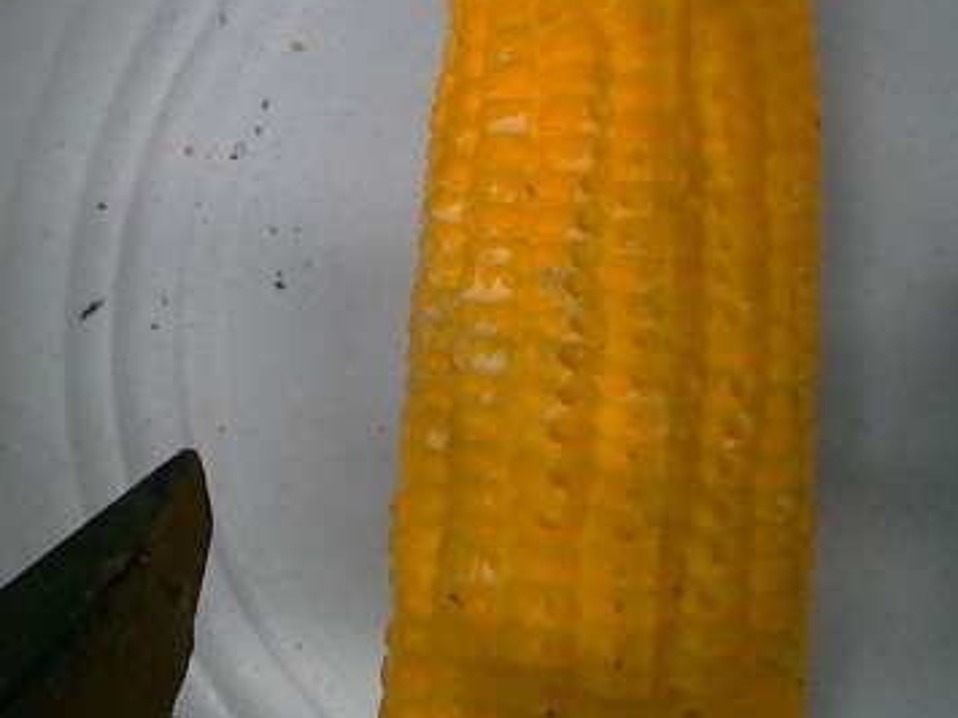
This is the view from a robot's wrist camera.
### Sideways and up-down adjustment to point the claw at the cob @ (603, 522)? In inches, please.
left 0.1; down 0.4

